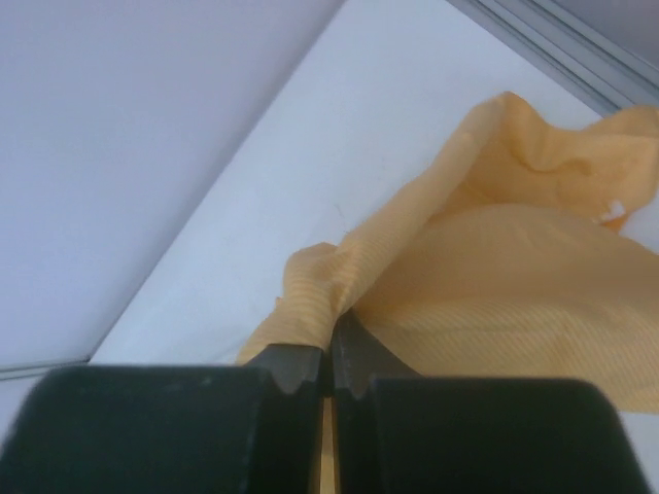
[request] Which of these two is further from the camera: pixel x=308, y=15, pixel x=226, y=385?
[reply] Of pixel x=308, y=15 and pixel x=226, y=385, the one sitting further away is pixel x=308, y=15.
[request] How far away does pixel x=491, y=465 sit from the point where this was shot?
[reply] From the lens, pixel x=491, y=465 is about 2.9 cm away.
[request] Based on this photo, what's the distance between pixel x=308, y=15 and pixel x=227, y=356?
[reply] Going straight from pixel x=308, y=15 to pixel x=227, y=356 covers 58.9 cm.
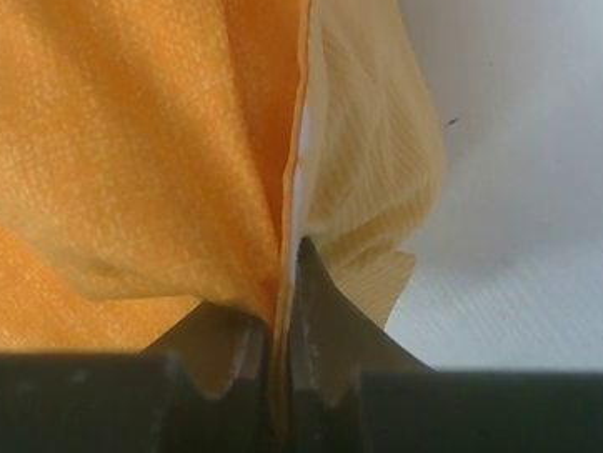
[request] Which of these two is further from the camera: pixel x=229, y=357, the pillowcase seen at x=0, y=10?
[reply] Of pixel x=229, y=357 and the pillowcase seen at x=0, y=10, the one sitting further away is the pillowcase seen at x=0, y=10.
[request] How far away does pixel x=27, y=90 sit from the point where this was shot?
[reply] From the lens, pixel x=27, y=90 is about 11.5 cm away.
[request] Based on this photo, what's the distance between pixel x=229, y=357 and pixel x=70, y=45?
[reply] Going straight from pixel x=229, y=357 to pixel x=70, y=45 covers 7.1 cm.
